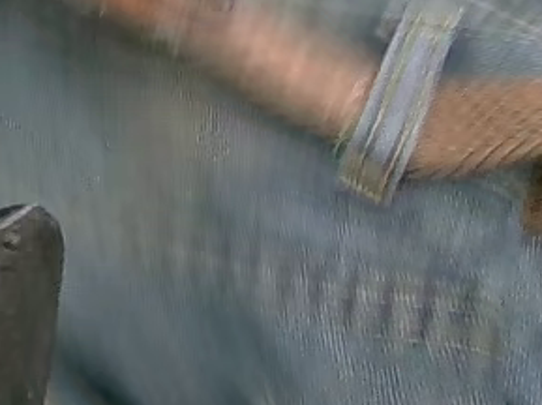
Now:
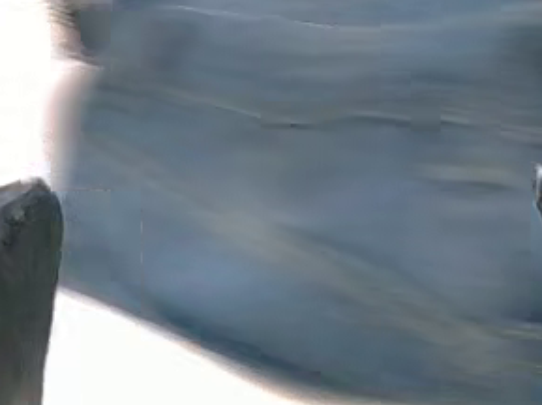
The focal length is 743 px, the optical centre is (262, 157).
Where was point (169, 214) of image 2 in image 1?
out of view
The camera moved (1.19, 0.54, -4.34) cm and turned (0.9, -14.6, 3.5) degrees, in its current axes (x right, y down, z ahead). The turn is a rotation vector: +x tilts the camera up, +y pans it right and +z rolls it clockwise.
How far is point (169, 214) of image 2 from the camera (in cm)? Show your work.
Match in image 1: out of view, so can't triangulate
Depth by eye ~ 29.1 cm
